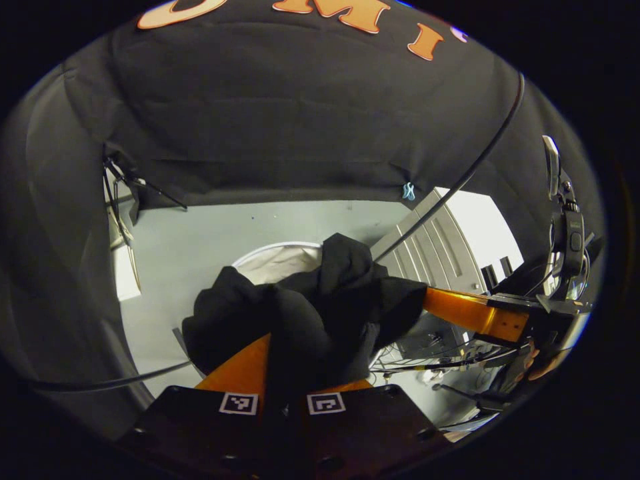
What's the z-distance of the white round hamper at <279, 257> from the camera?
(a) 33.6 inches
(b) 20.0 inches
(b) 20.0 inches
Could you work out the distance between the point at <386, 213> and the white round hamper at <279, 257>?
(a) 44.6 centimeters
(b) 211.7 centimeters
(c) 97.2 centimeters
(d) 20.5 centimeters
(c) 97.2 centimeters
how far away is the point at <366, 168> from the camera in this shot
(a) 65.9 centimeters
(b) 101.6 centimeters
(b) 101.6 centimeters
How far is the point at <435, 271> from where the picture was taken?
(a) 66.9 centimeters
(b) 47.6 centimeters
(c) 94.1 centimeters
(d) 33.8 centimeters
(a) 66.9 centimeters
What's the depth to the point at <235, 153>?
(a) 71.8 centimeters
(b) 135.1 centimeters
(a) 71.8 centimeters
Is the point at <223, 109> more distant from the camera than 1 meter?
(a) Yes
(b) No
(b) No
